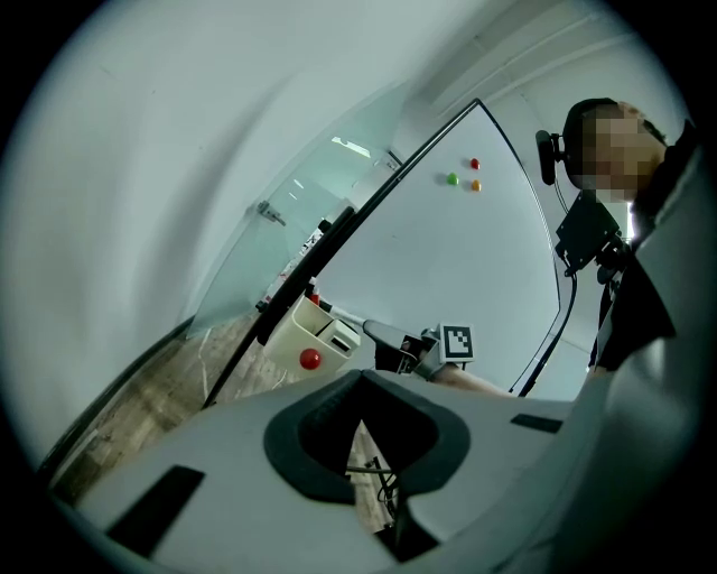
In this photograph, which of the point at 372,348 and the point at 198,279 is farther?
the point at 198,279

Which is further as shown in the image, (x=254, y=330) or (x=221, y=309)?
(x=221, y=309)

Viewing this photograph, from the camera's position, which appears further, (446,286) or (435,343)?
(446,286)

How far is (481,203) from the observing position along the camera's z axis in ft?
1.168

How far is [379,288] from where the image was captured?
0.351m

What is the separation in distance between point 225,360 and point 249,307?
0.696 m

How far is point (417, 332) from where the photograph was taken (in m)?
0.397

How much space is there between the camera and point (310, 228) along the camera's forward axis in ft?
5.211

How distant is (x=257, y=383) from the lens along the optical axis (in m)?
1.036

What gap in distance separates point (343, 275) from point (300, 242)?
1483 mm

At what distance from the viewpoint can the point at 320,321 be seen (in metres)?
0.282

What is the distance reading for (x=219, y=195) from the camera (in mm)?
490

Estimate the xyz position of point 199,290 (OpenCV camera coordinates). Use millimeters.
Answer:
(-915, 33, 779)

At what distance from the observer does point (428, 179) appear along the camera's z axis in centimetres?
31.9

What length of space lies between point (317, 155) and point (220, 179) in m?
0.640

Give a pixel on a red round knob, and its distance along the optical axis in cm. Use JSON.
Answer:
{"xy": [309, 360], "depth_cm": 22.4}

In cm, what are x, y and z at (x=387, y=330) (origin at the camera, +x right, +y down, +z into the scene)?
(5.0, 7.6, 27.6)

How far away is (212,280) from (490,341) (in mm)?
1335
